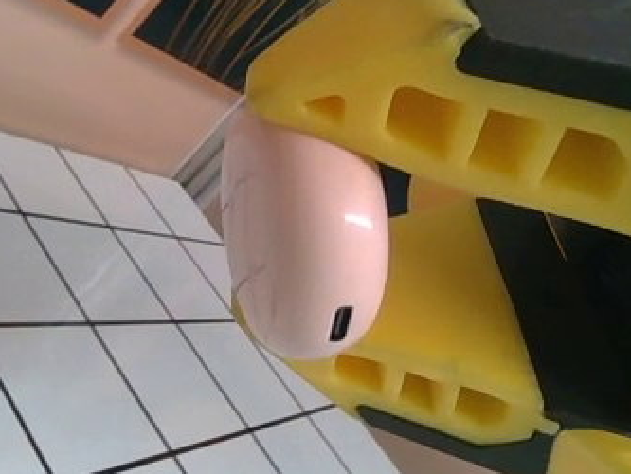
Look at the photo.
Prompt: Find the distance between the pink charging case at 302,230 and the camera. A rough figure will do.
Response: Around 114 mm.

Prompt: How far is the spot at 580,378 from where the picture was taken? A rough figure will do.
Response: Around 152 mm.

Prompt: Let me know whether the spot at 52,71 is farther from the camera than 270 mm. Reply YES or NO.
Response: YES.

